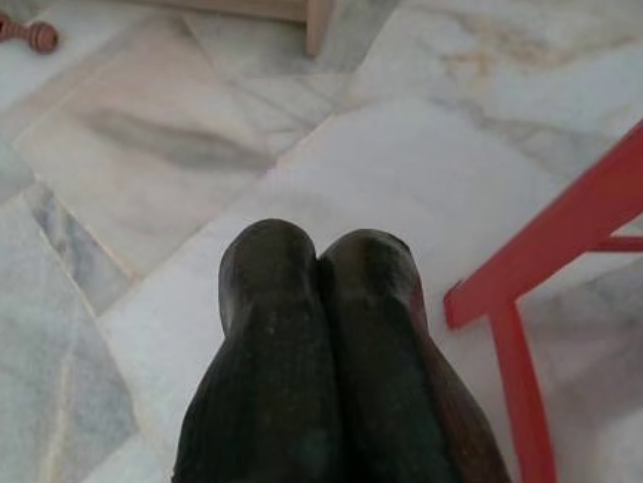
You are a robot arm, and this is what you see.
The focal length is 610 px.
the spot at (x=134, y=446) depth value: 58.2 cm
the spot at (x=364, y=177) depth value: 74.2 cm
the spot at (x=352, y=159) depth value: 75.3 cm
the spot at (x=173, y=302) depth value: 65.3 cm
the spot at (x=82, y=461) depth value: 57.2 cm
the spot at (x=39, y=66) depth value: 79.7 cm
